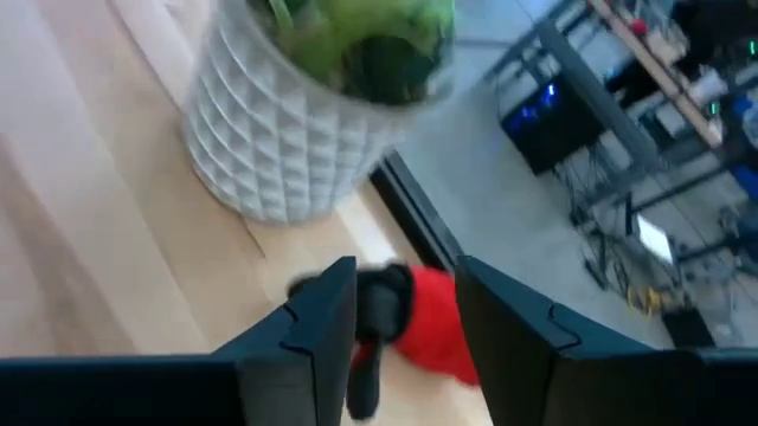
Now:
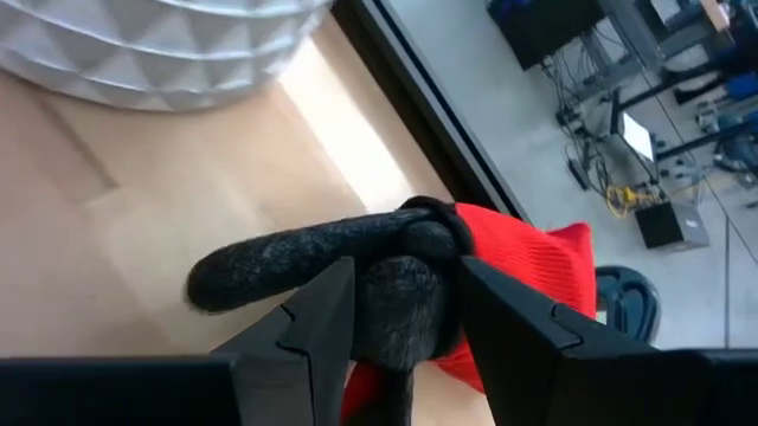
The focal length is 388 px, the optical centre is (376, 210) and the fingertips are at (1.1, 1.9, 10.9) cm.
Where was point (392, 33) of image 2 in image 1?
[404, 195]
